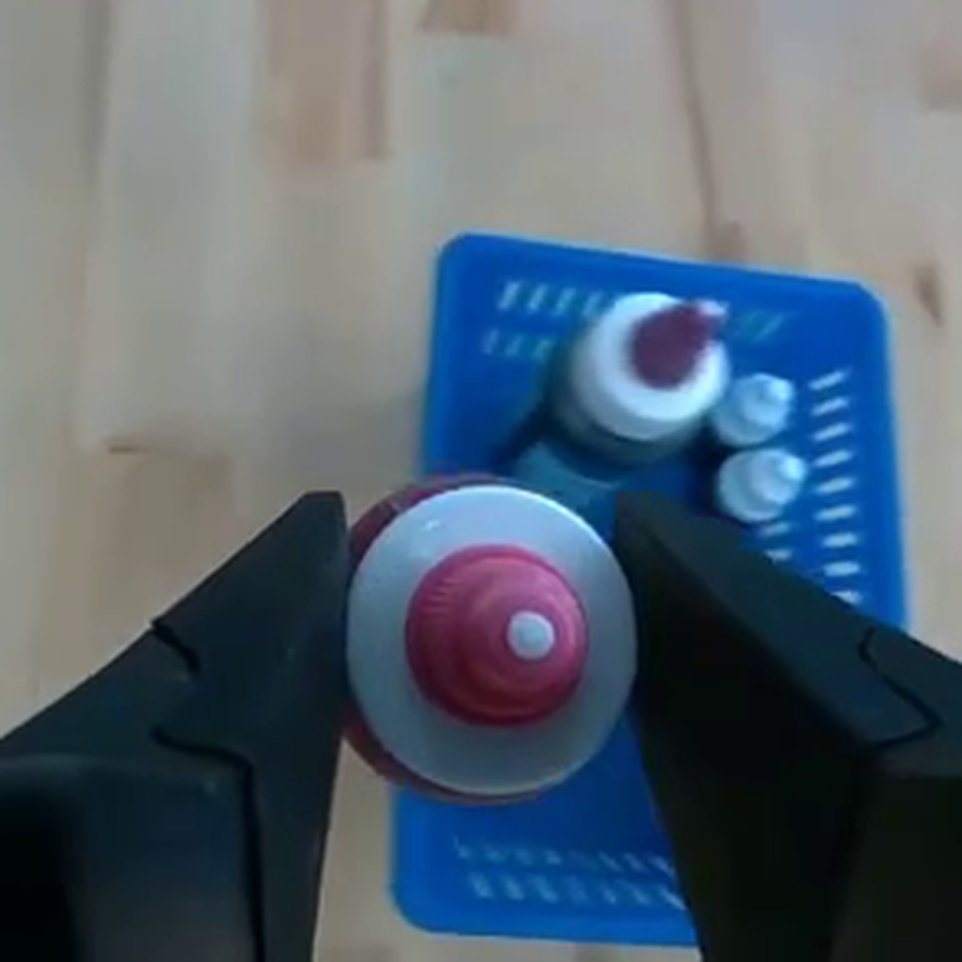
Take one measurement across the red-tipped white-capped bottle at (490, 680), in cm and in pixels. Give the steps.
True size ≈ 2.7 cm
Endpoints: (490, 479), (490, 800)
Apparent size = 800 - 479 = 321 px
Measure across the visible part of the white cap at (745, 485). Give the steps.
True size ≈ 2.2 cm
Endpoints: (714, 485), (803, 485)
Apparent size = 803 - 714 = 89 px
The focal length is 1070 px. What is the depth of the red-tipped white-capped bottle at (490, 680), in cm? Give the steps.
Depth = focal length * true size / apparent size = 1070 * 2.7 / 321 = 9.0 cm
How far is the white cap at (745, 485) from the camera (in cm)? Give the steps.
Depth = focal length * true size / apparent size = 1070 * 2.2 / 89 = 26.4 cm
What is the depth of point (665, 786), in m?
0.089
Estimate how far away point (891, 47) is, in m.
0.367
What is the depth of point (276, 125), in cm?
32.9
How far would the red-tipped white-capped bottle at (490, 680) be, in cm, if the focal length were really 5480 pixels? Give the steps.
Depth = focal length * true size / apparent size = 5480 * 2.7 / 321 = 46.1 cm
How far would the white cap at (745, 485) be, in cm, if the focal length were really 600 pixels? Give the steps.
Depth = focal length * true size / apparent size = 600 * 2.2 / 89 = 14.8 cm
